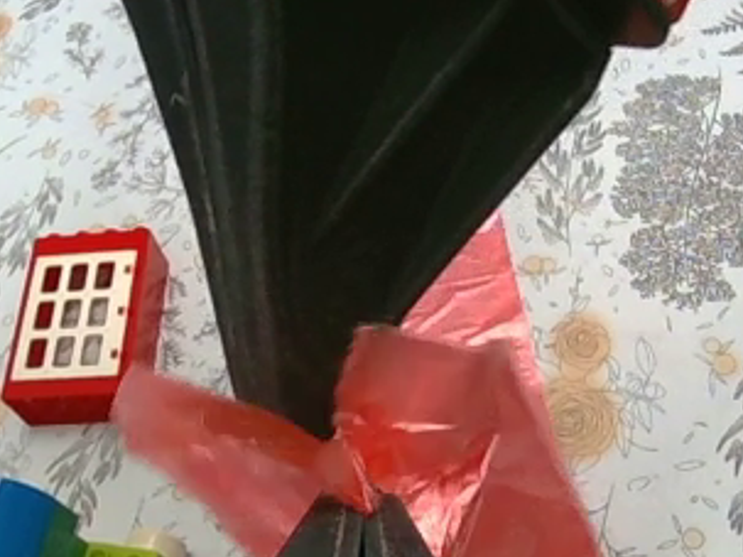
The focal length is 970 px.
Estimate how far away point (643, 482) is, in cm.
43.4
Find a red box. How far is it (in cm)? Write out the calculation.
Position in the image: (89, 317)
Edge pixels: (69, 422), (107, 232)
Span in the image = sqrt((107 - 69)^2 + (422 - 232)^2) = 194 px
Actual span ≈ 10.2 cm
Depth = focal length * actual span / span in the image = 970 * 10.2 / 194 = 51.0 cm
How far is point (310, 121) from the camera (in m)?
0.134
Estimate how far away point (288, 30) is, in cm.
12.4
